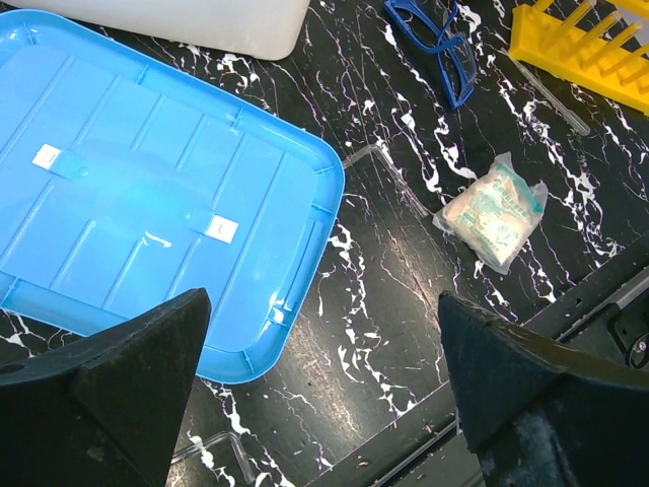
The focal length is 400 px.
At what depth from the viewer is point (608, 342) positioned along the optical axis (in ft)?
1.441

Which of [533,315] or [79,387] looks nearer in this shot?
[79,387]

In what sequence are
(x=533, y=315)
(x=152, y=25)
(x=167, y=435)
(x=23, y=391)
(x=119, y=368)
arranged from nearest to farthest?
(x=23, y=391)
(x=119, y=368)
(x=167, y=435)
(x=152, y=25)
(x=533, y=315)

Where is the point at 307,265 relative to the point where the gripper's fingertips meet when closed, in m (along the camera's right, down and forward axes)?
(-0.015, -0.003, 0.213)

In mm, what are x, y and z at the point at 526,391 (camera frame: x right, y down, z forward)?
(43, 31, 83)

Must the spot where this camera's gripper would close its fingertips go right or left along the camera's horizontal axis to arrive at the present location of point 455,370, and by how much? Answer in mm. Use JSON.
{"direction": "right", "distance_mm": 44}

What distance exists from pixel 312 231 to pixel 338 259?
0.119 ft

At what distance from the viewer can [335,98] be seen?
1.376 ft

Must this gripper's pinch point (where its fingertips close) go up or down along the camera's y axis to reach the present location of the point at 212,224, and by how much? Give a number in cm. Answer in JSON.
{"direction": "up", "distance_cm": 3.9}

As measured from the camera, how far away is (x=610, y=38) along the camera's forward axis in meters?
0.557

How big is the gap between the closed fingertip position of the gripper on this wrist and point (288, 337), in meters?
0.214

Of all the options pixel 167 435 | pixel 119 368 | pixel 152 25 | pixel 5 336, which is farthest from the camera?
pixel 152 25

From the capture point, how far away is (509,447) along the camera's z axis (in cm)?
9.1

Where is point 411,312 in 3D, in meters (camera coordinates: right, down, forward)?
(0.084, 0.065, 0.388)

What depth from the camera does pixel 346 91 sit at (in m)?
0.425

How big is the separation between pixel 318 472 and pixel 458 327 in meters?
0.272

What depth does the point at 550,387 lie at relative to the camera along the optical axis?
2.94 inches

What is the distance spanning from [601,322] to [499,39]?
14.49 inches

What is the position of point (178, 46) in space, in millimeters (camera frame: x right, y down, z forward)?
(-145, -199, 387)

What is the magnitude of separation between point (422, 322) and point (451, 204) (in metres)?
0.126

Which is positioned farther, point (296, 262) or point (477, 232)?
point (477, 232)

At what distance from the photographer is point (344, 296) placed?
374 millimetres

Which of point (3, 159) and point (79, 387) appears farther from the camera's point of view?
point (3, 159)

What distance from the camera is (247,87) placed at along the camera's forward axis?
397 mm

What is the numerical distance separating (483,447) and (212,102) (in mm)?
362

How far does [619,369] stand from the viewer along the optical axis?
0.076 metres

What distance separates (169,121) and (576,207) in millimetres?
465
